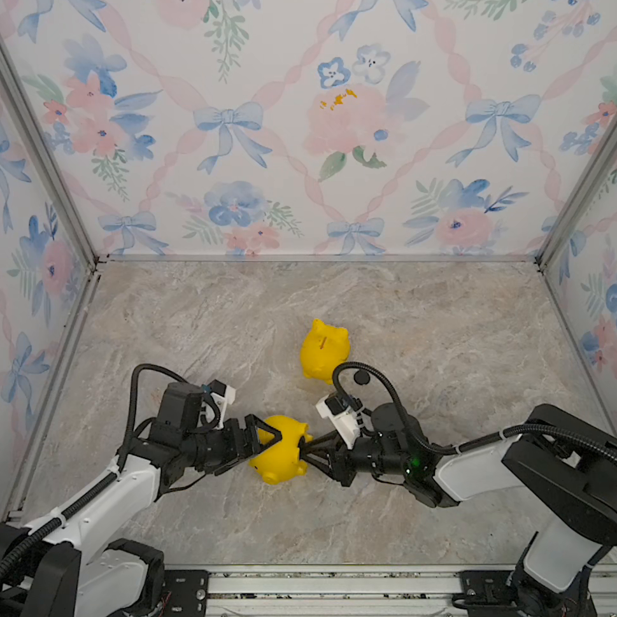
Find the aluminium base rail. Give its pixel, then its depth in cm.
(311, 606), 75.2 cm
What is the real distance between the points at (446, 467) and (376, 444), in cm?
14.2
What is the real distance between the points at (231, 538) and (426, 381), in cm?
49.9
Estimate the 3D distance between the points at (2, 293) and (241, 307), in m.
0.489
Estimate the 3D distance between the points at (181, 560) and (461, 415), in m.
0.588
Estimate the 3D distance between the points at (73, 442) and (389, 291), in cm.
77.1
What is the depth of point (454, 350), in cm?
106.2
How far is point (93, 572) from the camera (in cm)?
56.8
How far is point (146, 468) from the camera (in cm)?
60.9
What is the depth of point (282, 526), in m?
0.829
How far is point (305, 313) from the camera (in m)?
1.126
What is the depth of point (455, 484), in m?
0.656
